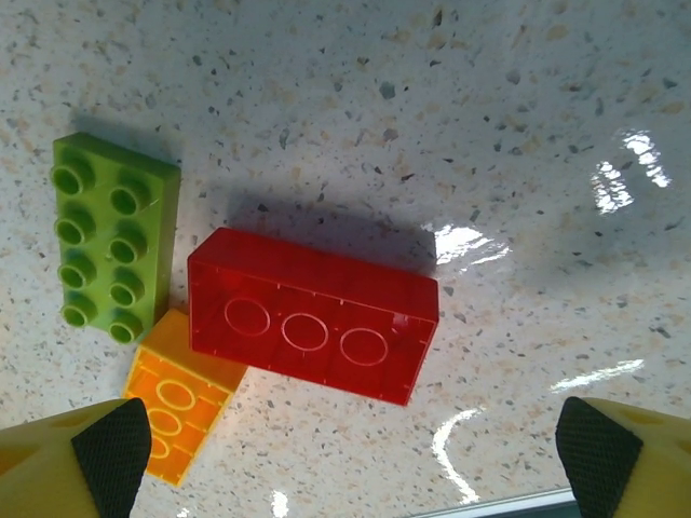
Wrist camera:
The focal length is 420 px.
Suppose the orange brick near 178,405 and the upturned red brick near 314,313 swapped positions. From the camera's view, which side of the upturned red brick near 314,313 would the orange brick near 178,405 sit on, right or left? Right
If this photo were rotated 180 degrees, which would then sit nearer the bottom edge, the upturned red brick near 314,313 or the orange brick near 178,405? The upturned red brick
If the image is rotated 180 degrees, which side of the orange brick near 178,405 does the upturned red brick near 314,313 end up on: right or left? Left
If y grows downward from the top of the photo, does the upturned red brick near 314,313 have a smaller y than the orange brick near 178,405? Yes
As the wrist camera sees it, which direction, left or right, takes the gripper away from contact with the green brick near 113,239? Right
